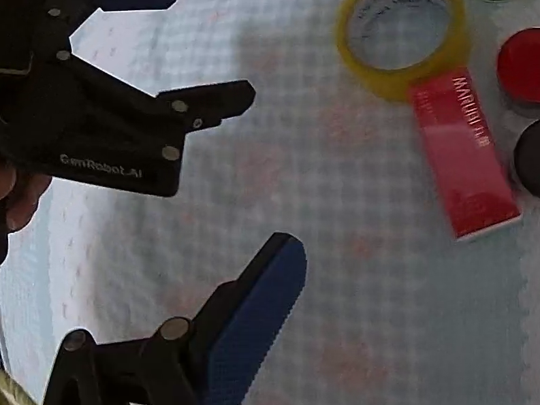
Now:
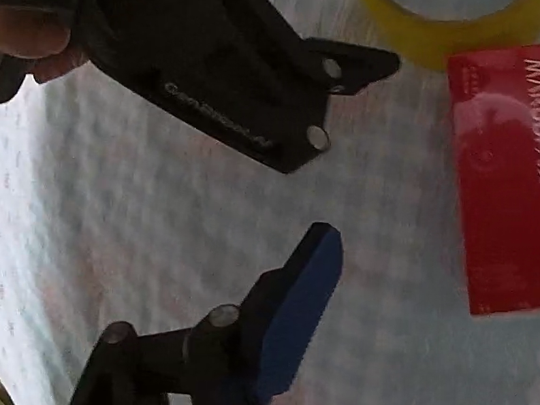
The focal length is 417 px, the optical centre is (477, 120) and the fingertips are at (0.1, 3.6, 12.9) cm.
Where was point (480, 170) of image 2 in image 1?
[441, 152]
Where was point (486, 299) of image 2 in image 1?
[463, 226]
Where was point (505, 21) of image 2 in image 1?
[436, 58]
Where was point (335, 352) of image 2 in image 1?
[381, 304]
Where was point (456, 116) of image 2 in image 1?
[421, 126]
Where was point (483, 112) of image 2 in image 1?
[435, 118]
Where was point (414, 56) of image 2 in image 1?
[390, 96]
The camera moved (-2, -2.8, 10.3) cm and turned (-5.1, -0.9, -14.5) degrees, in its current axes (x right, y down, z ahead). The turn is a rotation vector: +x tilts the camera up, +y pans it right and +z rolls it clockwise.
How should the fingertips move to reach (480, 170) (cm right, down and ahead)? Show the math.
Match in image 1: (441, 152)
Lens distortion: small
Without the rotation = (441, 152) rotated by (5.1, 0.9, 14.5) degrees = (445, 106)
Disparity in y = 106 - 170 = -64 px
Pixels from centre = 106 - 120 = -14 px
Depth = (focal length · move down - pixels from centre · move ahead) / disparity = (417 · (-2.8) - (-14) · 10.3) / (-64) = (-1167.6 - (-144.2)) / (-64) = -1023.4 / (-64) = 16.0 cm
Right of the camera = (x - centre x) · depth / focal length = (480 - 477) · 16.0 / 417 = 0.1 cm
Down from the camera = (y - centre y) · depth / focal length = (170 - 120) · 16.0 / 417 = 1.9 cm
From the fingertips = (right, down, depth) - fingertips = (0.1, 1.9, 16.0) - (0.1, 3.6, 12.9) = (0.0, -1.7, 3.1) cm
Between the fingers? no
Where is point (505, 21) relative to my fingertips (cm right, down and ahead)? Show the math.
Match in image 1: (436, 58)
Lens distortion: small
Without the rotation = (436, 58) rotated by (5.1, 0.9, 14.5) degrees = (464, 12)
Disparity in x = 464 - 505 = -41 px
Pixels from centre = 464 - 477 = -13 px
Depth = (focal length · move right - pixels from centre · move ahead) / disparity = (417 · (-2) - (-13) · 10.3) / (-41) = (-834 - (-133.9)) / (-41) = -700.1 / (-41) = 17.1 cm
Right of the camera = (x - centre x) · depth / focal length = (505 - 477) · 17.1 / 417 = 1.1 cm
Down from the camera = (y - centre y) · depth / focal length = (21 - 120) · 17.1 / 417 = -4.1 cm
From the fingertips = (right, down, depth) - fingertips = (1.1, -4.1, 17.1) - (0.1, 3.6, 12.9) = (1.0, -7.7, 4.2) cm
Between the fingers? no
